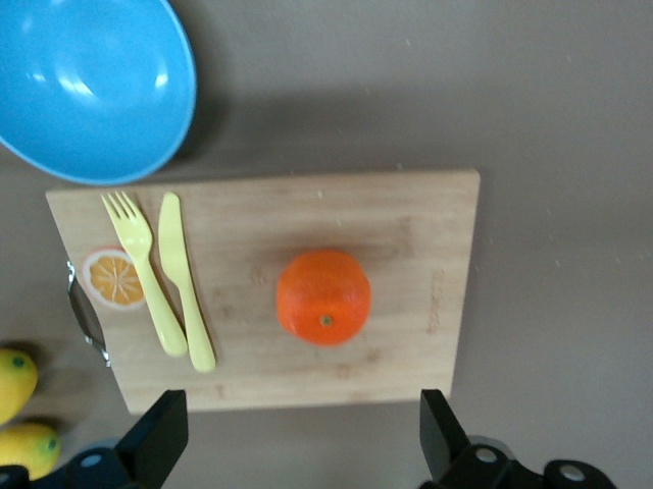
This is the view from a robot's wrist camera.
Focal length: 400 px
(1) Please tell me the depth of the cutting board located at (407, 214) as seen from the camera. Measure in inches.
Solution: I'd estimate 12.3 in.
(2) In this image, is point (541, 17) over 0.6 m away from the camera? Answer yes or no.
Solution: no
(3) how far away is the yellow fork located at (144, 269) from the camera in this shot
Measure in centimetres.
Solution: Around 32.0 cm.
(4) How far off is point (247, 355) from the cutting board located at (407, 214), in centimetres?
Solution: Approximately 19.8 cm.
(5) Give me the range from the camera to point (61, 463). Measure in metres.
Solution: The depth is 0.449 m.
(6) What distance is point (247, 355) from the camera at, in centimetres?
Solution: 37.2 cm or so.
